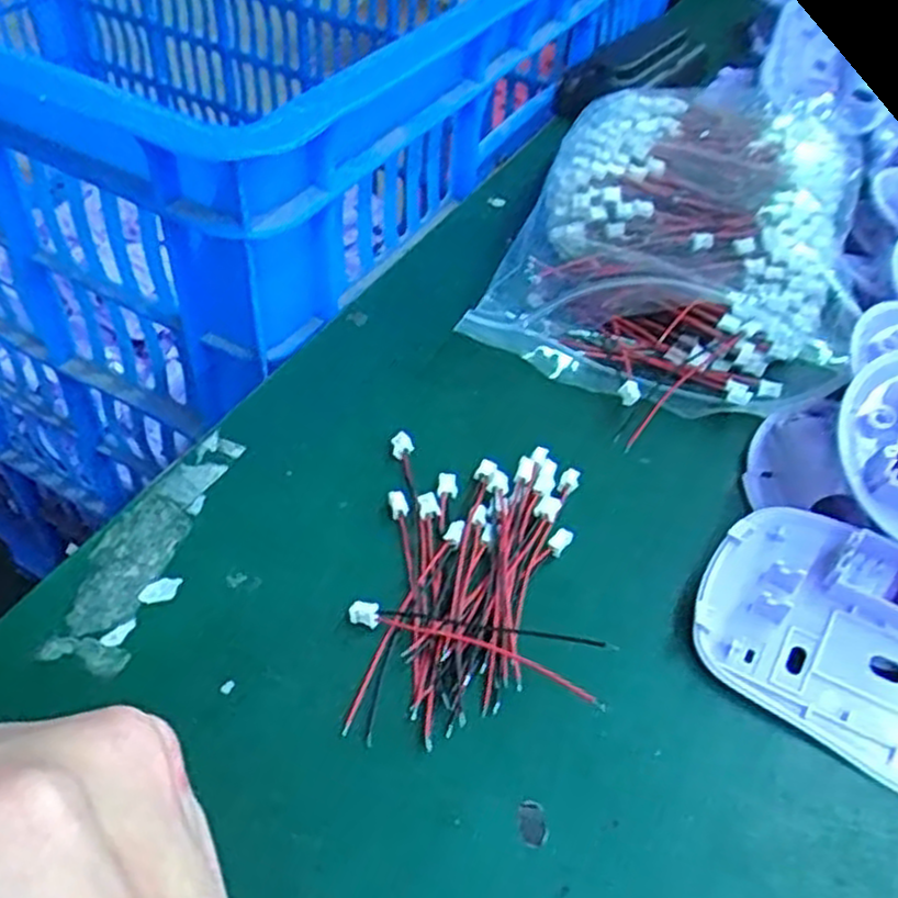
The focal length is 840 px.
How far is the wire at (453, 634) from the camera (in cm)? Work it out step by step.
Edges: (347, 616), (597, 700)
True span ~ 6.9 cm
Span in the image = sqrt((597 - 347)**2 + (700 - 616)**2) = 264 px
Depth = focal length * true span / span in the image = 840 * 6.9 / 264 = 22.0 cm
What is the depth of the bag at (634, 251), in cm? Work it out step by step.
Edges: (460, 318), (857, 318)
True span ~ 15.7 cm
Span in the image = 857 - 460 = 397 px
Depth = focal length * true span / span in the image = 840 * 15.7 / 397 = 33.2 cm
